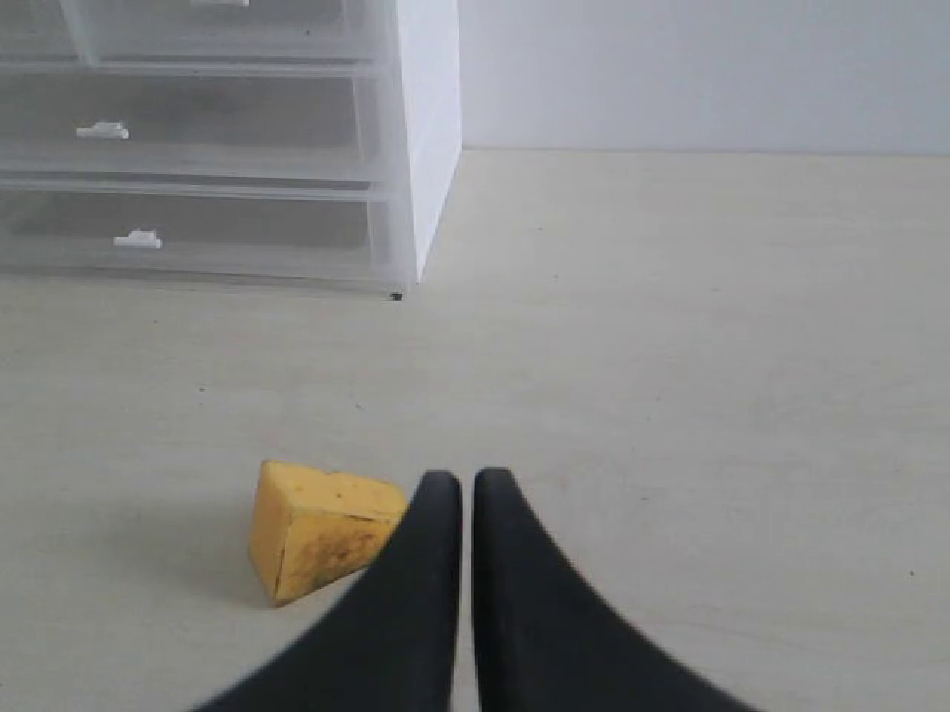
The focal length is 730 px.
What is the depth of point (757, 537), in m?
0.314
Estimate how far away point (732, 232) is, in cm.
53.9
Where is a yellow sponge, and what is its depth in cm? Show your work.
Pixel: (319, 525)
Edge pixels: (315, 590), (336, 471)
Span in pixels = √((336 - 315)² + (590 - 471)²) = 121 px
True span ≈ 4.7 cm
Depth = focal length · true span / span in pixels = 730 · 4.7 / 121 = 28.4 cm
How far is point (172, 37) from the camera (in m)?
0.401
